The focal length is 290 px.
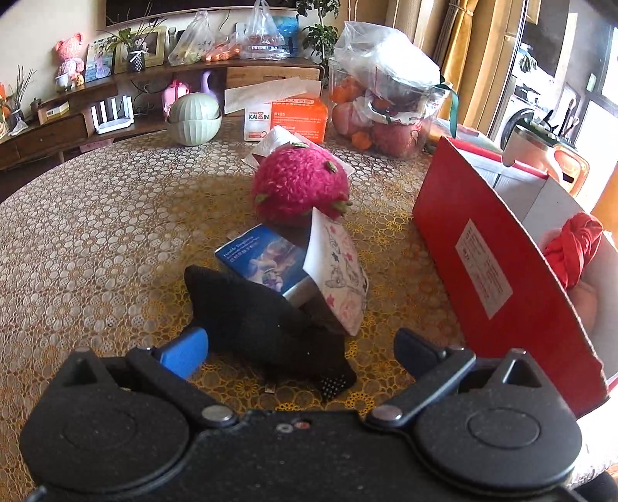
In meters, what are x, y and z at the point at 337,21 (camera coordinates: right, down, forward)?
(0.197, -1.400, 1.221)

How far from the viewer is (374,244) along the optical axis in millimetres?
294

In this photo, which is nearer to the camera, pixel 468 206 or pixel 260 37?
pixel 468 206

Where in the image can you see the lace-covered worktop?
[97,216]

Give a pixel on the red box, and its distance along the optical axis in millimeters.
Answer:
(487, 270), 192 millimeters

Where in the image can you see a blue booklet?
(263, 259)

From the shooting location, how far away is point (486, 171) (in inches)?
11.16

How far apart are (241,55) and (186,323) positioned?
1610 mm

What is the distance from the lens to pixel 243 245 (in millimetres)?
226

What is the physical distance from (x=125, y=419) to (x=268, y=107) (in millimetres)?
443

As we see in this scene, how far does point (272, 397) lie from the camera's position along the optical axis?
0.18 metres

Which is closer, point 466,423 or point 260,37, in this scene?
point 466,423

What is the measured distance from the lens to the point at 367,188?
14.69 inches

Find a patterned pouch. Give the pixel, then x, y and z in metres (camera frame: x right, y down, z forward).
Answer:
[344,270], at (0.032, 0.006, 0.224)

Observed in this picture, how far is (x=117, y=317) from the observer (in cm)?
20.0

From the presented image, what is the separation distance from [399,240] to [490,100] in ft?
5.37

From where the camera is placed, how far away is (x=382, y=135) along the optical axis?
1.425 ft

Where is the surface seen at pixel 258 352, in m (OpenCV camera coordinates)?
(-0.029, 0.058, 0.180)

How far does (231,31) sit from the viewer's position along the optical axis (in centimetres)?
130.0

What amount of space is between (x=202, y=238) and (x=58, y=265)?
0.559ft

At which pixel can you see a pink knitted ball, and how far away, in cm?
(299, 185), 24.4 cm

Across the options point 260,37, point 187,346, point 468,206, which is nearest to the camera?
point 187,346
